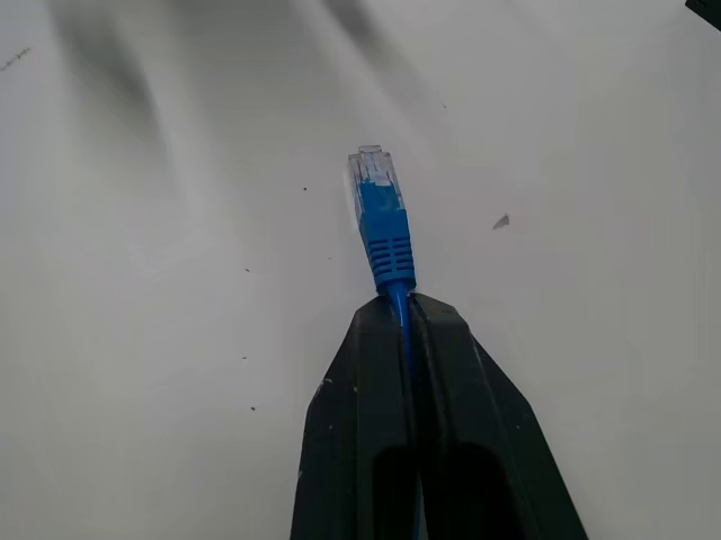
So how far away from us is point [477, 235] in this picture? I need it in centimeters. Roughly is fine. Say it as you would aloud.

Twelve centimetres.

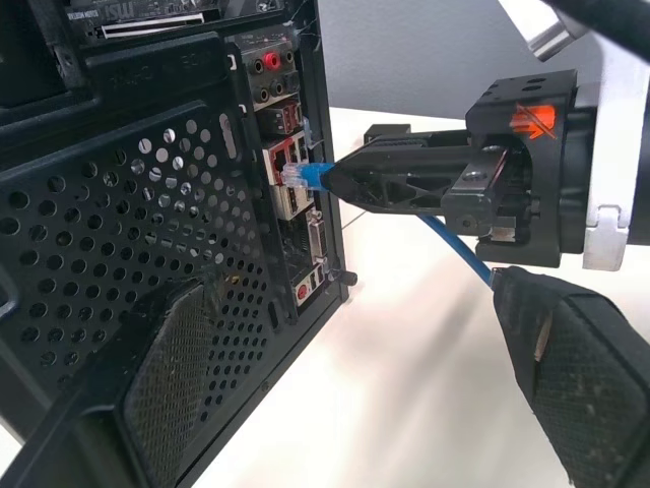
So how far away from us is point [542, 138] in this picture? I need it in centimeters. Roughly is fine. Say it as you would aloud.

Twelve centimetres.

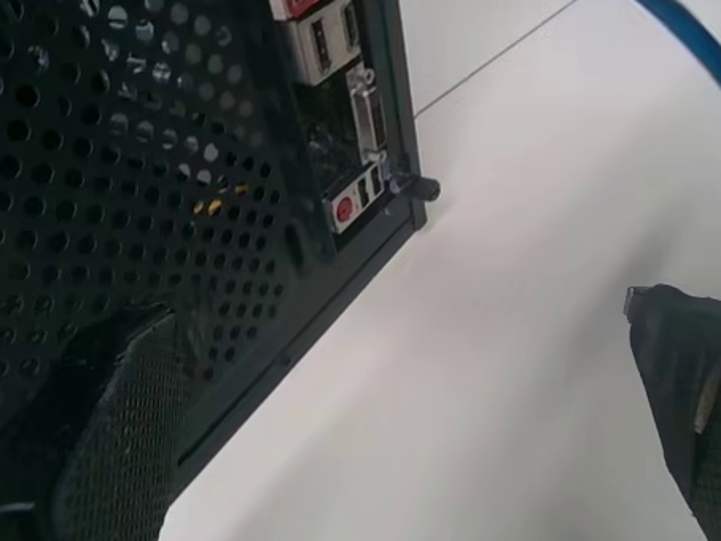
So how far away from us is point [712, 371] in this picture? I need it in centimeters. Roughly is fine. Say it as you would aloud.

Eight centimetres.

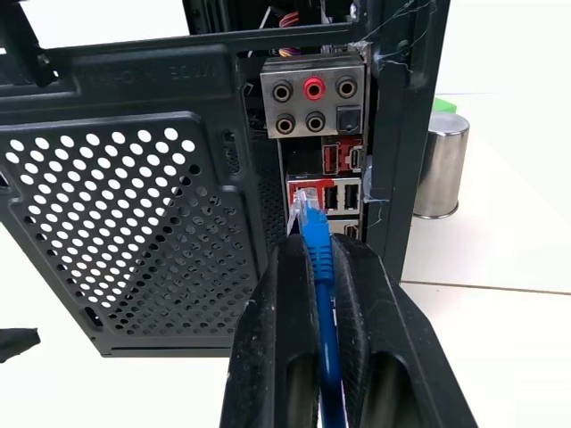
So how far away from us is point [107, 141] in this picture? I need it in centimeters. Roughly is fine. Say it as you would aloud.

Fourteen centimetres.

